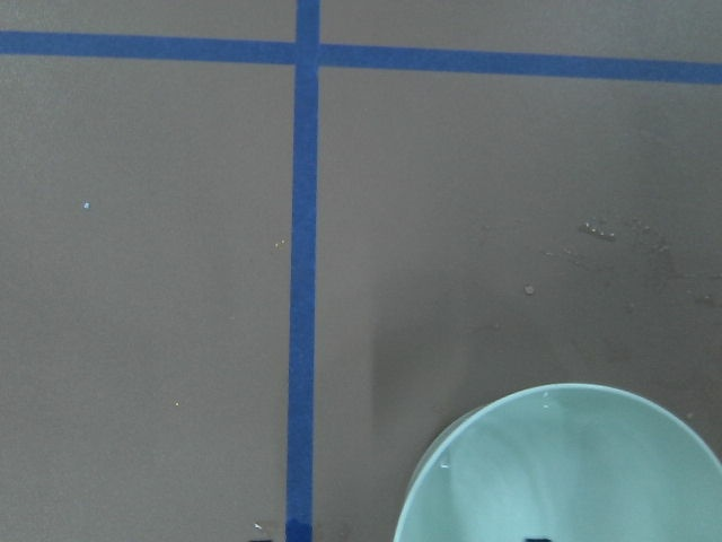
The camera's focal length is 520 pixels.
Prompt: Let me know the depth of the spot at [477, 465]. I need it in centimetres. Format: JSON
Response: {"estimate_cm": 21.2}

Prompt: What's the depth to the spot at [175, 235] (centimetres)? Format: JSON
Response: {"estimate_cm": 21.5}

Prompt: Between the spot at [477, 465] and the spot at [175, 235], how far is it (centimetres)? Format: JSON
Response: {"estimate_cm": 15.5}

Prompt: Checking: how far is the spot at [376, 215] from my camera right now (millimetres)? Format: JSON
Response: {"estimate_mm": 222}

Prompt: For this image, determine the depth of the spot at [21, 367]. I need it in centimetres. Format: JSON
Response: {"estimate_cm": 20.6}

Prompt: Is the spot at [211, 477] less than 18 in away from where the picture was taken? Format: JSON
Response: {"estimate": true}

